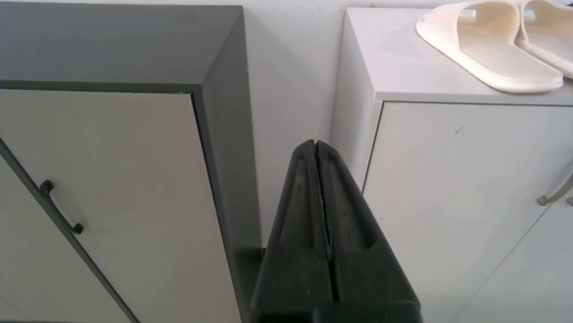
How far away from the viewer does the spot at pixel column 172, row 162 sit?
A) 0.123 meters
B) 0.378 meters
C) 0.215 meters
B
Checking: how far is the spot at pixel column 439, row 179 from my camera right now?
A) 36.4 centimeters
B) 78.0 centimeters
A
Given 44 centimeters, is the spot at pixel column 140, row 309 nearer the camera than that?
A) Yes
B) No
B
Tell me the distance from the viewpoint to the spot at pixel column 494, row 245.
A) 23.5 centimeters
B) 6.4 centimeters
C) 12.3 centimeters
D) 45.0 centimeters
D
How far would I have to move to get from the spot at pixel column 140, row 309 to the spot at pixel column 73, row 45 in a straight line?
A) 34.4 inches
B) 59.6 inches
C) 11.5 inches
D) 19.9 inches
D
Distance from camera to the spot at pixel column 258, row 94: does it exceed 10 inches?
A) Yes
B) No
A
